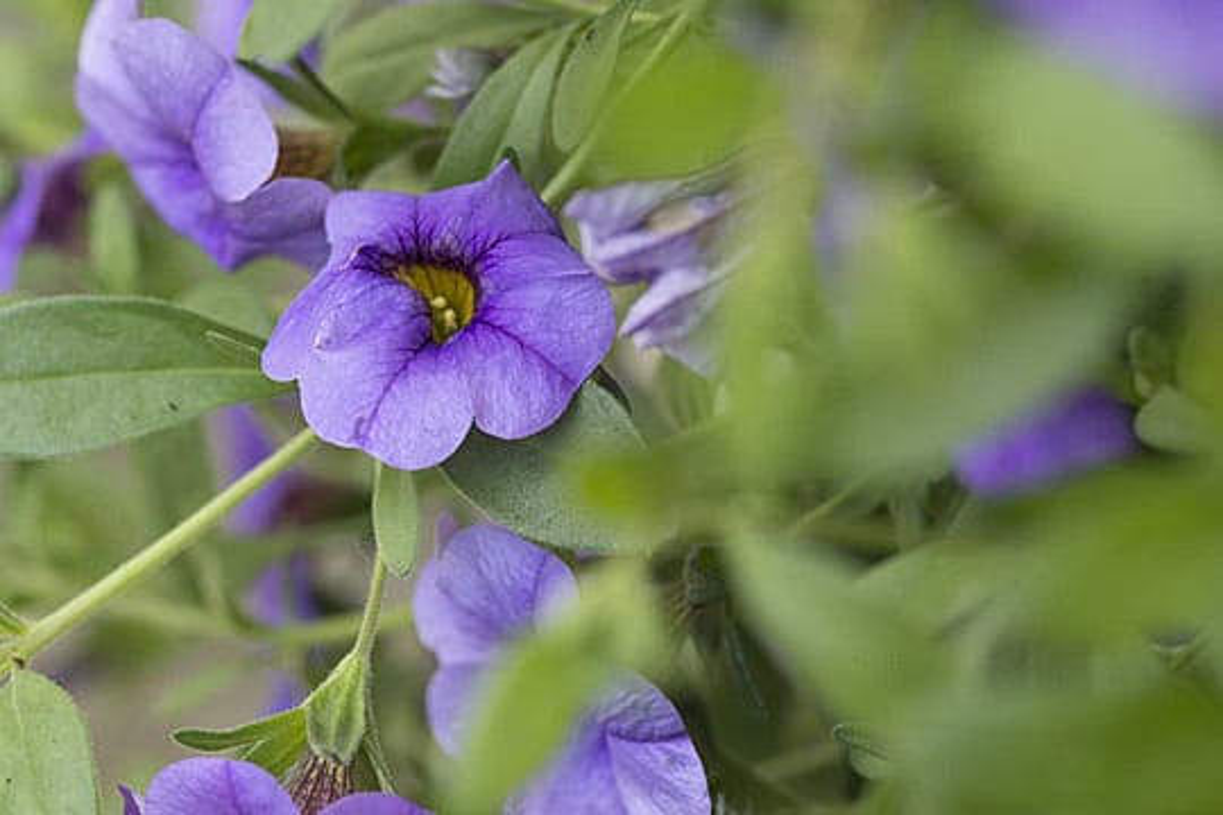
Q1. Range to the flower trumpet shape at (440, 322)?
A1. That's 22.1 centimeters.

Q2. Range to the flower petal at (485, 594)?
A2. That's 22.1 centimeters.

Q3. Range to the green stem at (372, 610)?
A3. That's 21.2 centimeters.

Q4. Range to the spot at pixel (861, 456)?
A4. That's 14.3 centimeters.

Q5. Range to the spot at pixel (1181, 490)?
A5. That's 14.3 centimeters.

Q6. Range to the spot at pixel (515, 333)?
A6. That's 21.1 centimeters.

